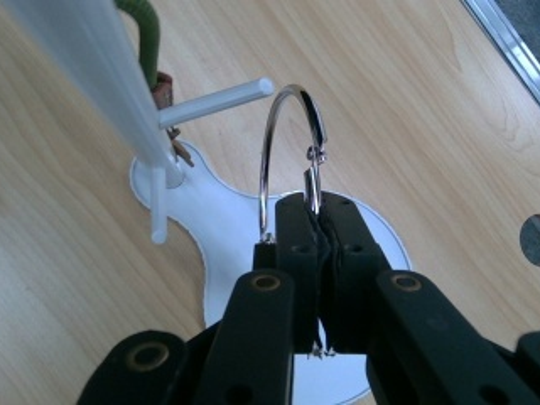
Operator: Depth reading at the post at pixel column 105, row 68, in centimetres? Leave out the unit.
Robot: 9.6
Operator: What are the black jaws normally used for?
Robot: They are used to grasp and hold objects.
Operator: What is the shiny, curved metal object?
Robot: A metal hoop or ring
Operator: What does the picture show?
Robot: A black gripper holds a shiny metal hoop near a white stand with pegs on a wood-grain surface.
